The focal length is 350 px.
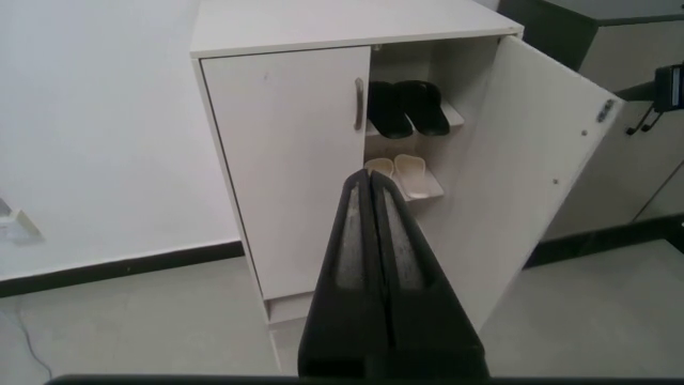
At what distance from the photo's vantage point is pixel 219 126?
1.805 ft

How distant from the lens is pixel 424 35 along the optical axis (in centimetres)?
53.9

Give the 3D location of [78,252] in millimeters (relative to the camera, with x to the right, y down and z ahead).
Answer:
(-801, 171, 1065)

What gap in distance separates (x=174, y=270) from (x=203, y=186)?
0.373 m

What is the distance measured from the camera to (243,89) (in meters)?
0.521

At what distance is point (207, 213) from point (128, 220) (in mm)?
221

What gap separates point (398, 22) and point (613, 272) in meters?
1.247

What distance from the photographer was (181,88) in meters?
0.800

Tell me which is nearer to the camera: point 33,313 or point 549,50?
point 549,50

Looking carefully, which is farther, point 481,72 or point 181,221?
point 181,221

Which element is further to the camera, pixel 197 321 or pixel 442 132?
pixel 197 321

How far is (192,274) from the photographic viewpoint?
3.870 feet

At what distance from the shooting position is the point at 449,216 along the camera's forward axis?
93.1 cm

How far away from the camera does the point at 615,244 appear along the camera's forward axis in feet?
4.261

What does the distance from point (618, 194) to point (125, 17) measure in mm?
1337

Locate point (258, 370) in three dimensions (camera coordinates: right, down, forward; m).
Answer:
(-0.216, 0.451, 0.909)

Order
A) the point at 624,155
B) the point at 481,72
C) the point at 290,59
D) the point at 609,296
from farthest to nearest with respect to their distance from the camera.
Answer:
the point at 609,296 → the point at 624,155 → the point at 481,72 → the point at 290,59

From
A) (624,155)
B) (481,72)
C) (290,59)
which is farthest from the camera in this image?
(624,155)

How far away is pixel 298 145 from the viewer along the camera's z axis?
2.039 feet

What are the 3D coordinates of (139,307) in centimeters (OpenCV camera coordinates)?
(-63.0, 34.5, 109.1)

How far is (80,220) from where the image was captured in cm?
98.6

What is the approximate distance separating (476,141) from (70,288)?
1.298 m

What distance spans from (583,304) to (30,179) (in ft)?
5.405
